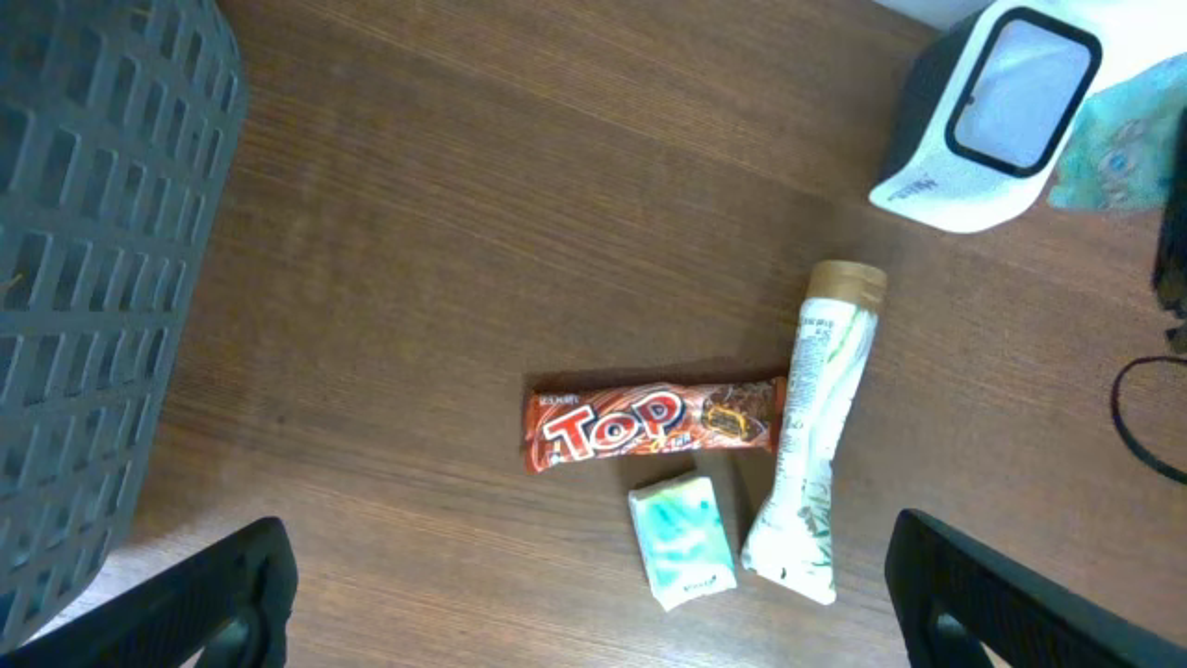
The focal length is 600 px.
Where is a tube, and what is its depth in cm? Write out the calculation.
Pixel: (789, 540)
Endpoints: (787, 585), (839, 262)
Size in the image = √((839 − 787)² + (585 − 262)²) = 327 px
Real size ≈ 21.0 cm
Depth = focal length × real size ÷ size in the image = 600 × 21.0 ÷ 327 = 38.5 cm
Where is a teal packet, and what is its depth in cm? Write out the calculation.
Pixel: (674, 507)
Endpoints: (666, 483), (698, 596)
Size in the image = √((698 − 666)² + (596 − 483)²) = 117 px
Real size ≈ 7.7 cm
Depth = focal length × real size ÷ size in the image = 600 × 7.7 ÷ 117 = 39.5 cm
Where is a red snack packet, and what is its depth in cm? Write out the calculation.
Pixel: (657, 418)
Endpoints: (652, 385), (658, 452)
Size in the image = √((658 − 652)² + (452 − 385)²) = 67 px
Real size ≈ 4.3 cm
Depth = focal length × real size ÷ size in the image = 600 × 4.3 ÷ 67 = 38.5 cm
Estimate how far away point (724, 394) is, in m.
0.407
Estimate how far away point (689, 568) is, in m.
0.390
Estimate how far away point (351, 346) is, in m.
0.379
